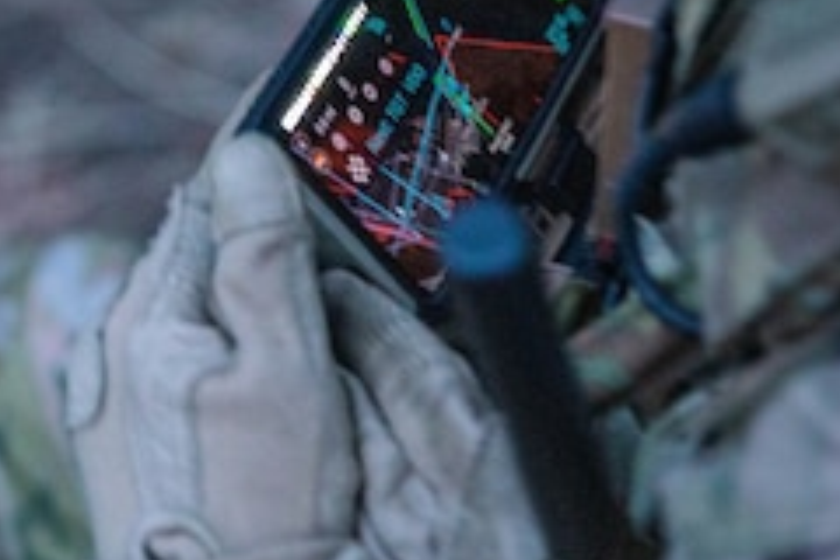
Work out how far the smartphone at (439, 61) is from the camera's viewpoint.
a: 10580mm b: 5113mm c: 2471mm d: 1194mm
d: 1194mm
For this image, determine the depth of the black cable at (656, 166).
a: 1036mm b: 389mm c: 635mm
a: 1036mm
